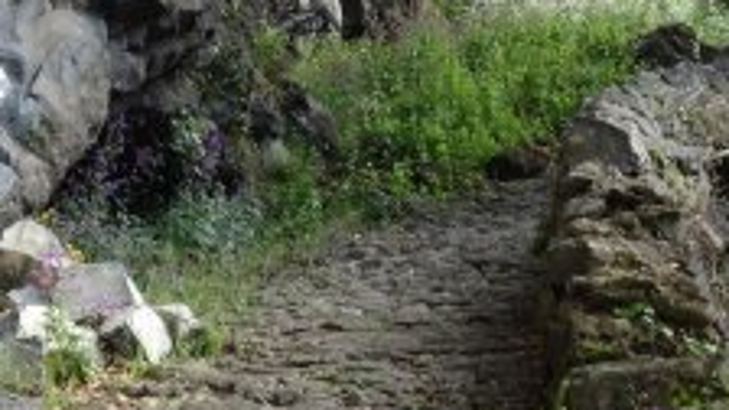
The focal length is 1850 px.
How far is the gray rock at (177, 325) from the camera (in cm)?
1041.4
